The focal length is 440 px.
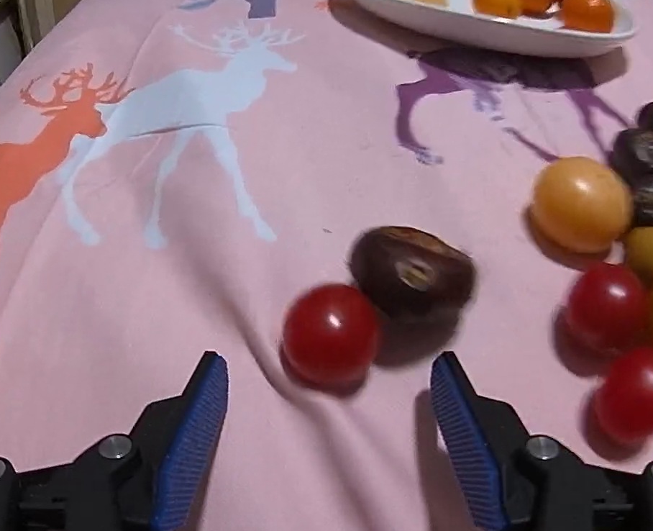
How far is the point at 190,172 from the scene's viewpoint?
0.188 meters

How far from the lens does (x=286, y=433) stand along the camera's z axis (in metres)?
0.122

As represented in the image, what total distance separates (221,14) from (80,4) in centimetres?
23.9

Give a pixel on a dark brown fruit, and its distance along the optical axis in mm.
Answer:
(412,270), 126 mm

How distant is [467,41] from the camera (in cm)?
24.6

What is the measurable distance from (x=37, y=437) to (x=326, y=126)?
18.9cm

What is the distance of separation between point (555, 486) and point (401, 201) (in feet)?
0.441

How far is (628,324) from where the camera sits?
0.116 metres

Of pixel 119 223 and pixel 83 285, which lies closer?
pixel 83 285

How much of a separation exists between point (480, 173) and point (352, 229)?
0.068 m

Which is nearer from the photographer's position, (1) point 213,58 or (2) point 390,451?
(2) point 390,451

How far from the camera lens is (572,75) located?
24.9 cm

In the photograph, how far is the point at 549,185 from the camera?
0.153 meters

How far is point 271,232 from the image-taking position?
0.166 metres

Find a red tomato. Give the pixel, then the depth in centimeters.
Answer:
(329, 333), 11.9 centimeters

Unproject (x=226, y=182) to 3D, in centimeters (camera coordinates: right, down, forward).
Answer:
(-4.2, -3.5, 18.0)

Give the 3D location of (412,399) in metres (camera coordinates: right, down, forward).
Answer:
(0.026, 0.041, 0.128)

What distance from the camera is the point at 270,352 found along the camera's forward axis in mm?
136

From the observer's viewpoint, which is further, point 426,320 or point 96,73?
point 96,73
